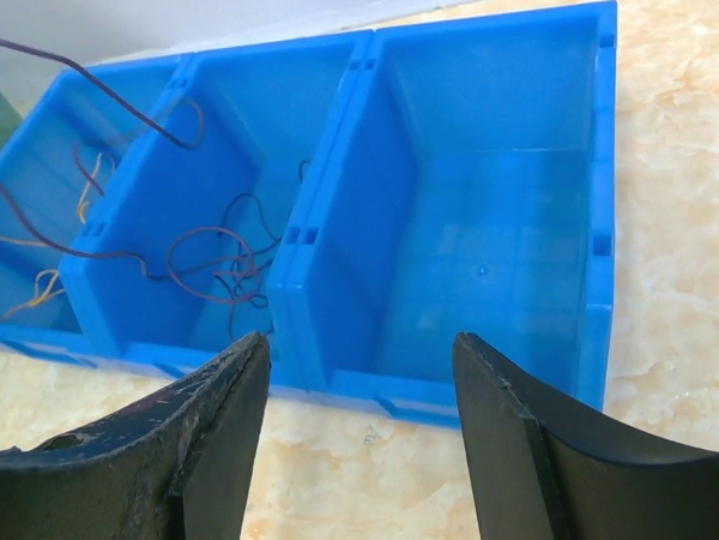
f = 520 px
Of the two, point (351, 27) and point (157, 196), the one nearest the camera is point (157, 196).
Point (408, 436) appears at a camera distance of 31.6cm.
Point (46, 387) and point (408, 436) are 31.0cm apart.
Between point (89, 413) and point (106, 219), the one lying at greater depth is point (89, 413).
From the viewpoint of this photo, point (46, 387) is 43.2cm away.
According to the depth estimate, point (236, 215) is 45.2cm from the camera.
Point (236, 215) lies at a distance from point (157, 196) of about 8.8cm.
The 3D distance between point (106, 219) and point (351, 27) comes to 38.4cm.
